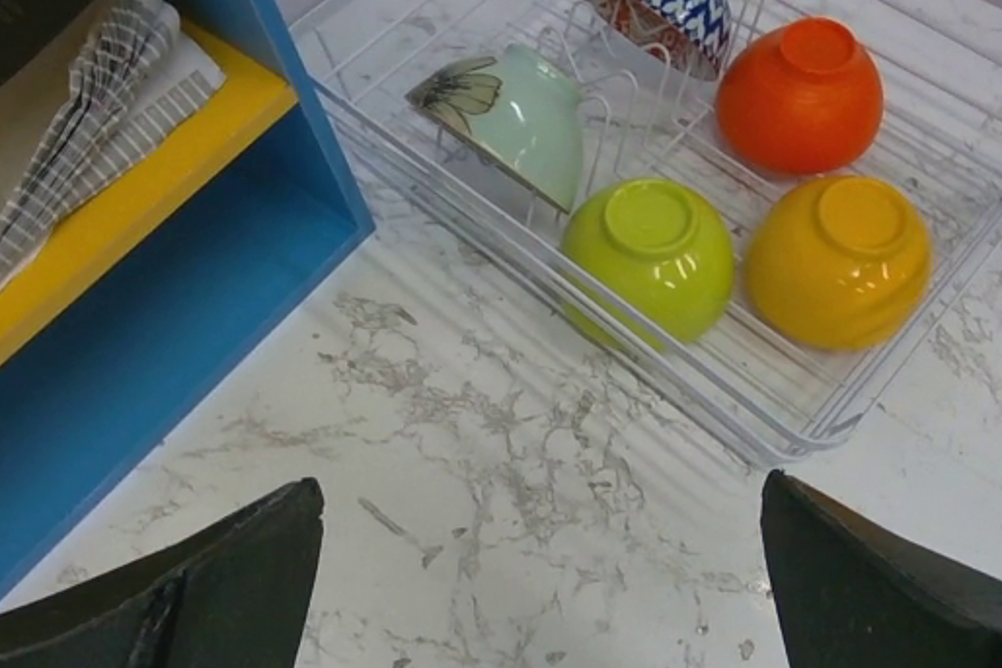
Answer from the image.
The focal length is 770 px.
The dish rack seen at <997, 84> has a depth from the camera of 0.557 metres.
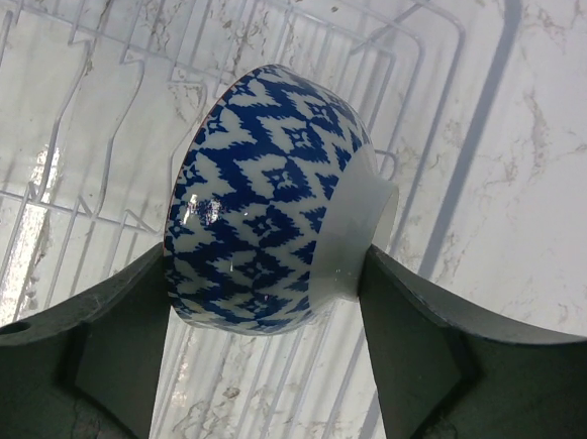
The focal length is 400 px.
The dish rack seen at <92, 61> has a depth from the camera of 0.260 metres.
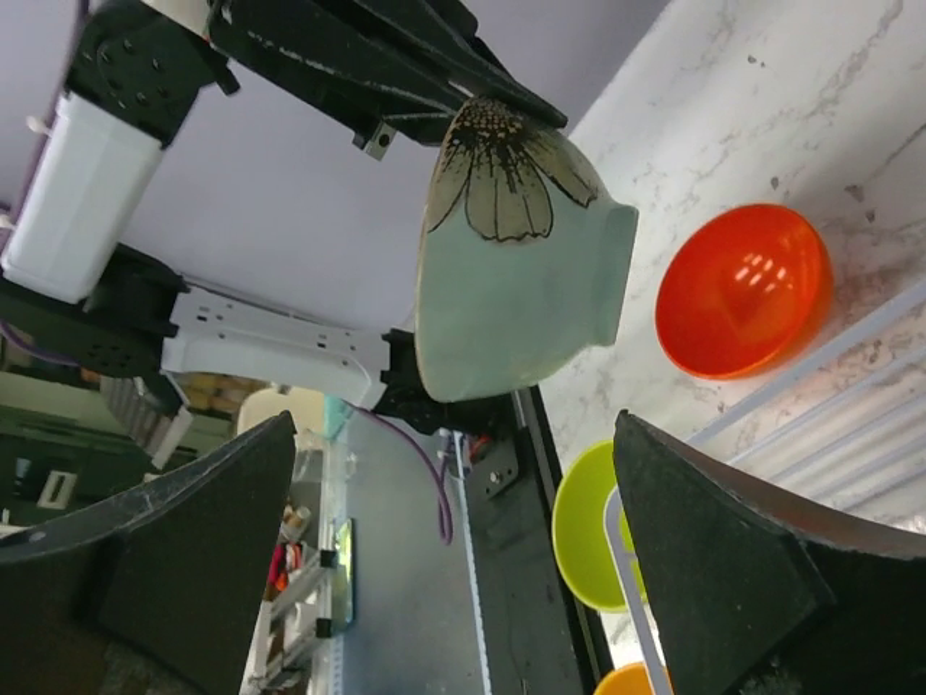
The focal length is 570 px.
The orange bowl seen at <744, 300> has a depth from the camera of 0.367 metres.
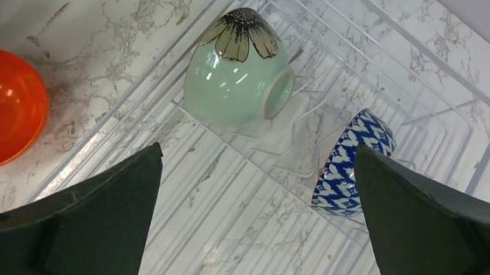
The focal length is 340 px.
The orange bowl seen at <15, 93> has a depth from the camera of 0.332 metres.
